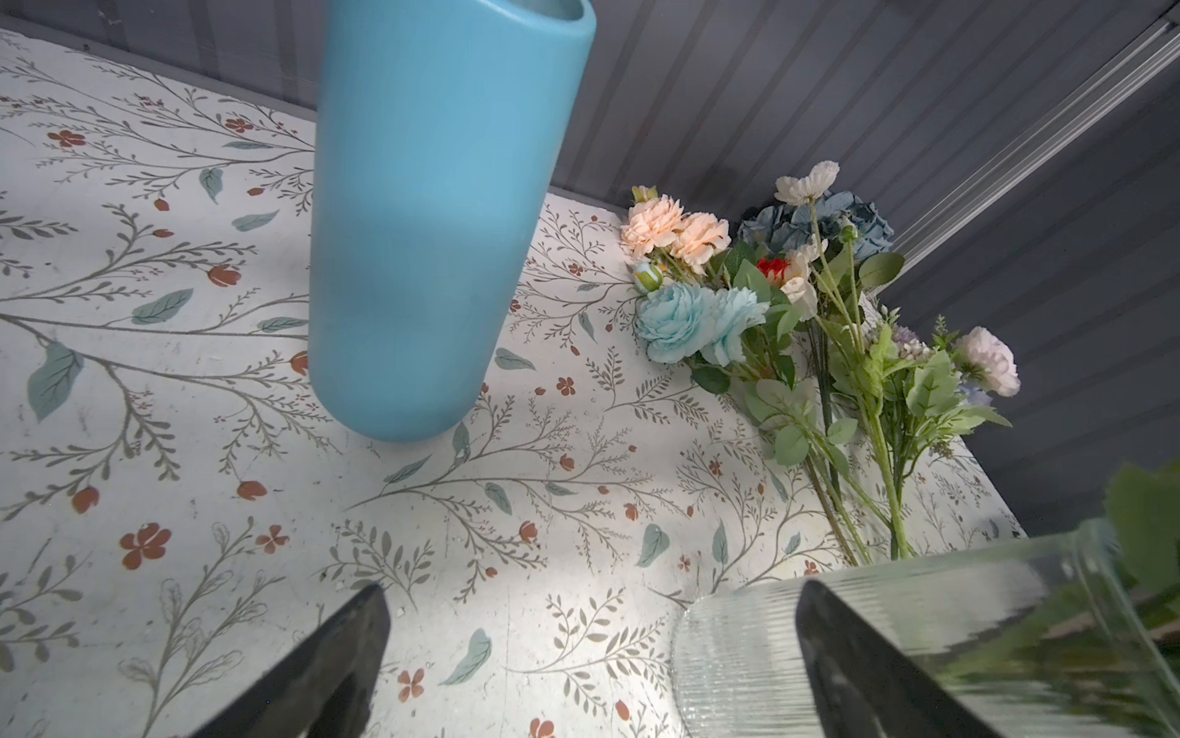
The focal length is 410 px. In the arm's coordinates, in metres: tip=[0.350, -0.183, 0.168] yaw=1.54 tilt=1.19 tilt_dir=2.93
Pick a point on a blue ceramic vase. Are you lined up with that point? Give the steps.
Blue ceramic vase: at (448, 80)
Going straight down, the gripper lands at: (456, 675)
Offset right in the image ~ -0.060 m
Offset up in the image ~ 0.104 m
Image right, in the arm's axes = (cos(yaw), sin(yaw)) = (cos(1.54), sin(1.54)) = (0.031, 1.000)
Image up, in the arm's axes = (-sin(yaw), cos(yaw)) = (-1.000, 0.031)
Move = offset right * image right + offset up * image up = -0.060 * (0.031, 1.000) + 0.104 * (-1.000, 0.031) = (-0.106, -0.057) m
New position = tip + move = (0.350, -0.183) + (-0.106, -0.057) = (0.244, -0.240) m
Distance to move = sqrt((-0.106)**2 + (-0.057)**2) = 0.120 m
Lined up (within 0.02 m)? 0.120 >= 0.02, so no
